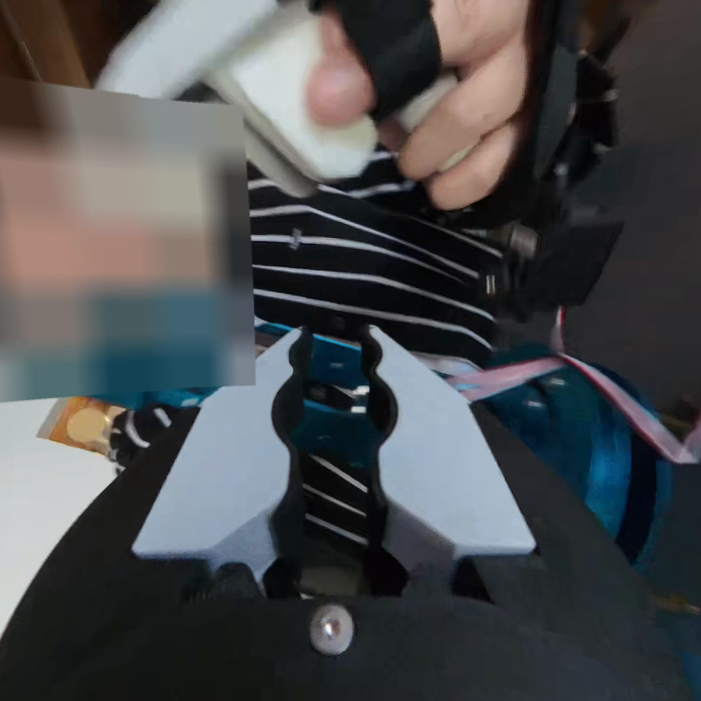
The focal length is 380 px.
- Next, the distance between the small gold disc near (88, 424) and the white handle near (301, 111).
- 237 mm
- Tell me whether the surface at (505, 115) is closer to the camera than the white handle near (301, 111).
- Nope
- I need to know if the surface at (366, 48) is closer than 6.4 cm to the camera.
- Nope
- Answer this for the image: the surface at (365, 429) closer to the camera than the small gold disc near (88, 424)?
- Yep
